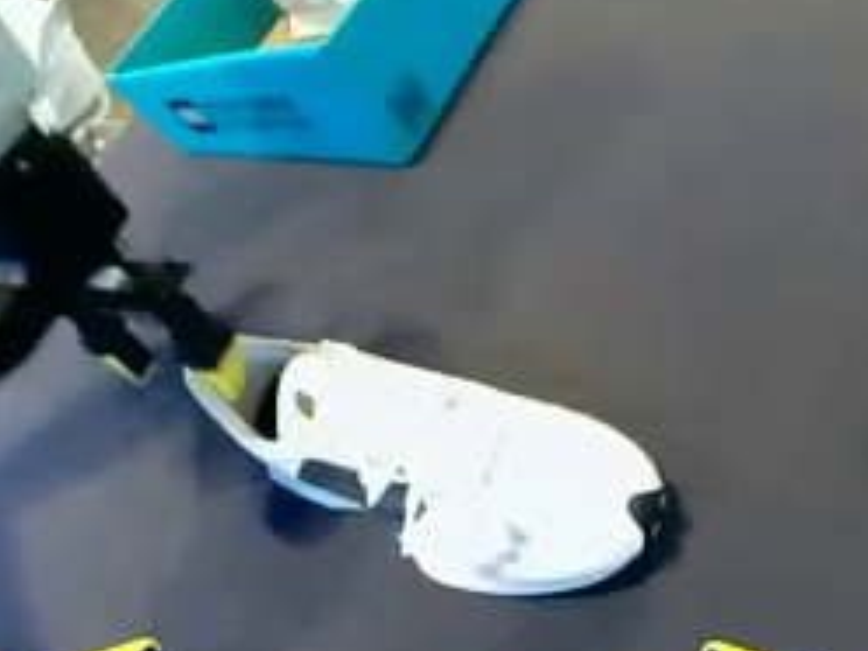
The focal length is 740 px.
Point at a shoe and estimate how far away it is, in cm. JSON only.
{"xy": [512, 491], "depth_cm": 36.1}
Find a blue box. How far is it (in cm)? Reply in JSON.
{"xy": [358, 96], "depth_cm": 53.9}
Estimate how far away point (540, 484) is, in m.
0.36
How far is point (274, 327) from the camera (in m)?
0.59
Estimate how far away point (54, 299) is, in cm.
31.9
